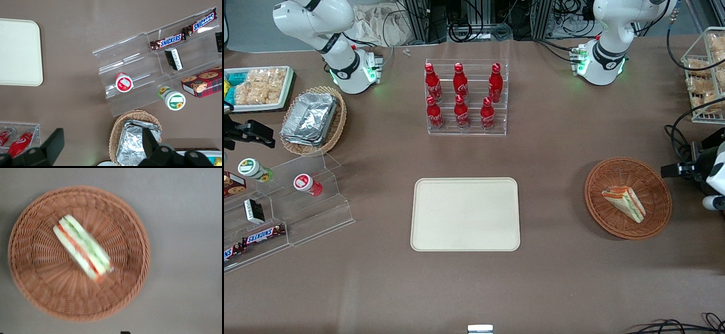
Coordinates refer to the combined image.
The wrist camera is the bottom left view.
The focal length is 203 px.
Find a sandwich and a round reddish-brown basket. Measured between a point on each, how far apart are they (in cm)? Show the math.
Sandwich: at (82, 247), depth ≈ 37.4 cm
Round reddish-brown basket: at (32, 281), depth ≈ 46.1 cm
Difference across the image ≈ 13.8 cm
Depth difference = 46.1 - 37.4 = 8.7 cm
Total distance = sqrt(difference across the image^2 + depth difference^2) = sqrt(13.8^2 + 8.7^2) = 16.3 cm
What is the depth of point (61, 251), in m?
0.455
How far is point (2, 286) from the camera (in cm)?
49.0
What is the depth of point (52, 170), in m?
0.418
